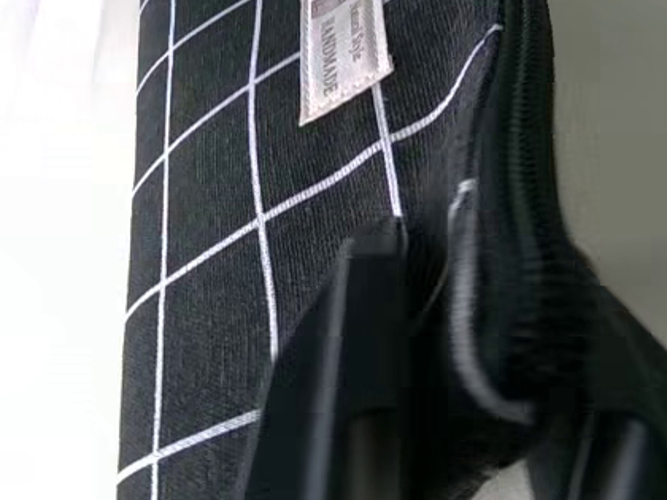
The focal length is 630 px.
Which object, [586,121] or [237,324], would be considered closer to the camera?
[586,121]

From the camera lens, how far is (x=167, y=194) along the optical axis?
16.0 centimetres

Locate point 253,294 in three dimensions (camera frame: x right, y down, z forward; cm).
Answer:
(-1.6, 0.9, 12.9)

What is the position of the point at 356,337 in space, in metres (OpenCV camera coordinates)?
(0.003, 0.010, 0.071)

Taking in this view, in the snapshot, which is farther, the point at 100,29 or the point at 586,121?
the point at 100,29

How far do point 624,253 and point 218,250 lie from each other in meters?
0.084

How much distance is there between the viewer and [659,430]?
0.061 metres

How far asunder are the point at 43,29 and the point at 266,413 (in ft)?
0.844

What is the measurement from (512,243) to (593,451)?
2.4 centimetres

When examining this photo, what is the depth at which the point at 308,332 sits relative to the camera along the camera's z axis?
75 millimetres

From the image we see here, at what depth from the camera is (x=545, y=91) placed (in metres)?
0.090

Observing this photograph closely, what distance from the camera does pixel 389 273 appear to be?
0.078 metres

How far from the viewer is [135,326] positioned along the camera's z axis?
5.91 inches

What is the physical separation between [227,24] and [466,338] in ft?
0.428

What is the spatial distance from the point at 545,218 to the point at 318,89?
77 mm

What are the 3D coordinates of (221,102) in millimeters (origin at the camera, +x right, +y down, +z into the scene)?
(-28, -37, 158)

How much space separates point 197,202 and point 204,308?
28 mm

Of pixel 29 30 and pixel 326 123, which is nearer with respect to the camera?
pixel 326 123

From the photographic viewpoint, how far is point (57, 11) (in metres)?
0.265

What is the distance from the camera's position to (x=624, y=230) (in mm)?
97

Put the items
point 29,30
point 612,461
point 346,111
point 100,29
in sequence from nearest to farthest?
point 612,461 < point 346,111 < point 100,29 < point 29,30

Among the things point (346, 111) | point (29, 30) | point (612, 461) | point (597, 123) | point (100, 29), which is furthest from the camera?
point (29, 30)

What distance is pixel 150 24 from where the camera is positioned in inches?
7.89
